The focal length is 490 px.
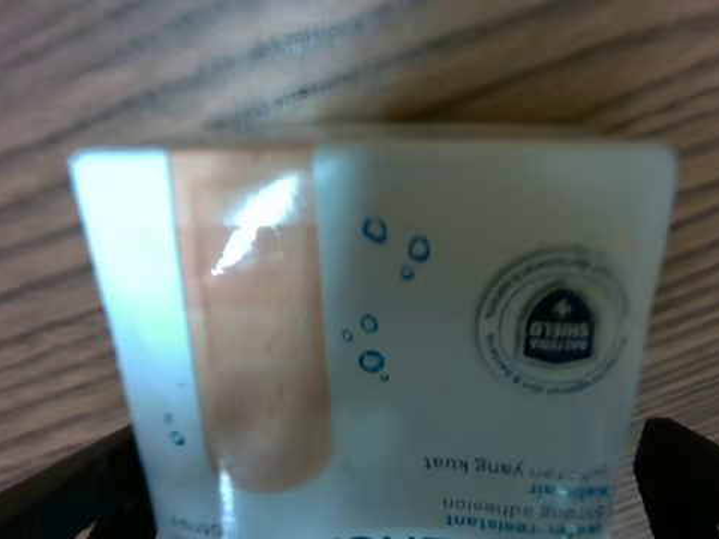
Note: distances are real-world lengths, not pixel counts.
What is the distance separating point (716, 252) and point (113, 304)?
11.7 cm

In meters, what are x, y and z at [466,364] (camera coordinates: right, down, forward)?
(0.015, 0.014, 0.069)

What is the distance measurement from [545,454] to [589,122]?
0.208 ft

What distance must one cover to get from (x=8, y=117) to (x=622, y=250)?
112 millimetres

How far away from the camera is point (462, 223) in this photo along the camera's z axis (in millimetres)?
63

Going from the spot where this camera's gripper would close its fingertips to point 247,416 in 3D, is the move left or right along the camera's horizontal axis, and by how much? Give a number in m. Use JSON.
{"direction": "left", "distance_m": 0.024}

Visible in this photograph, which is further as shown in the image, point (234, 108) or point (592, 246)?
point (234, 108)

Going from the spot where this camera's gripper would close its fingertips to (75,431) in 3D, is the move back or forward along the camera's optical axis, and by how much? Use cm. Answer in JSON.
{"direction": "forward", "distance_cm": 2.8}

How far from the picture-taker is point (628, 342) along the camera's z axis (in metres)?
0.07

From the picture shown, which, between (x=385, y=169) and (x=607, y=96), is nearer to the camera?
(x=385, y=169)

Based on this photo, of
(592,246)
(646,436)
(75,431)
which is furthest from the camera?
(75,431)

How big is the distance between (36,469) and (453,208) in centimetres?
12.6

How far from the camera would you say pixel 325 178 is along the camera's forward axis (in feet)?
0.21

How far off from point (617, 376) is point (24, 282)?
0.12 metres

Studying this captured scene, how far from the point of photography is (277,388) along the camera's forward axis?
7.4 centimetres

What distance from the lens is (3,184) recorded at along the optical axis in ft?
0.34

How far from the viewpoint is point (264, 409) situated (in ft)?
0.25

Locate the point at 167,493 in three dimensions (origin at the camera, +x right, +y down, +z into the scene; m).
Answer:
(-0.031, 0.036, 0.081)

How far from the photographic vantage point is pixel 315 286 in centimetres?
6.9

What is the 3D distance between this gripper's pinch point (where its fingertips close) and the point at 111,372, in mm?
69

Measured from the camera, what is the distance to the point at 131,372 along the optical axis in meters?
0.08

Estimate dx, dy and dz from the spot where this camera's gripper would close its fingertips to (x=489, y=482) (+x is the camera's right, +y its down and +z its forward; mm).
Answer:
(13, -1, -21)

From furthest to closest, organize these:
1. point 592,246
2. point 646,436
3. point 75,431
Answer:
point 75,431 > point 646,436 > point 592,246

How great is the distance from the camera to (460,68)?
9.1cm

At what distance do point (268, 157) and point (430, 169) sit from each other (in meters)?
0.02

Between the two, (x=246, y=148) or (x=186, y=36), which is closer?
(x=246, y=148)

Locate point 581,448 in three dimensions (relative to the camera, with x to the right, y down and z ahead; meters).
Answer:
(0.033, 0.027, 0.070)
